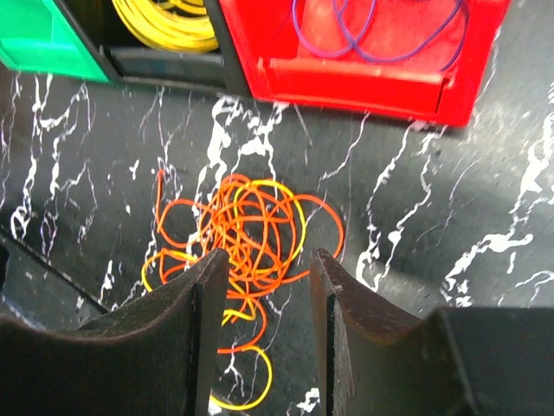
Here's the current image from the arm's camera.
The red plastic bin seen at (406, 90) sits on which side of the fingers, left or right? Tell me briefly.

Right, judging by the image.

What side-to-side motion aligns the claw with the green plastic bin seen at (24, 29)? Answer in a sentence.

I'd say 20.8 centimeters left.

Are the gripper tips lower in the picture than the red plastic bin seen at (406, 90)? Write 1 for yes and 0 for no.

1.

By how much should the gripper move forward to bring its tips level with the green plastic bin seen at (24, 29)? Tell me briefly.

Roughly 23.6 centimeters ahead of the tips.

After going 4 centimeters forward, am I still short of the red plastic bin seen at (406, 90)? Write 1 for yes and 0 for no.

1

